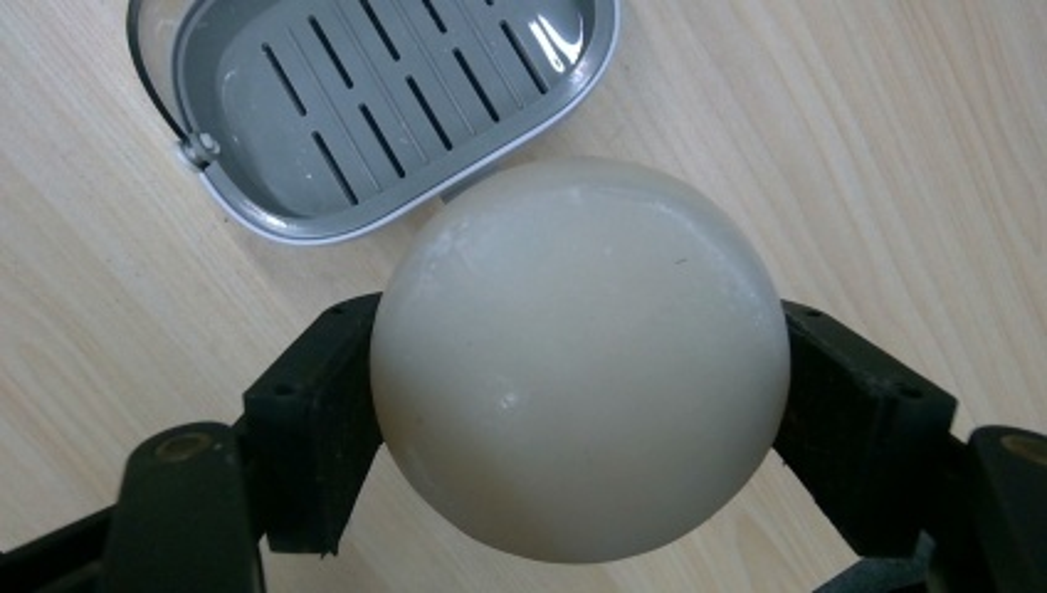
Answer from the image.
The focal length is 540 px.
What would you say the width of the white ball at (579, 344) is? About 6.3 cm, judging by the image.
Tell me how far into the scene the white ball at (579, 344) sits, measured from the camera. Estimated at 7.5 cm.
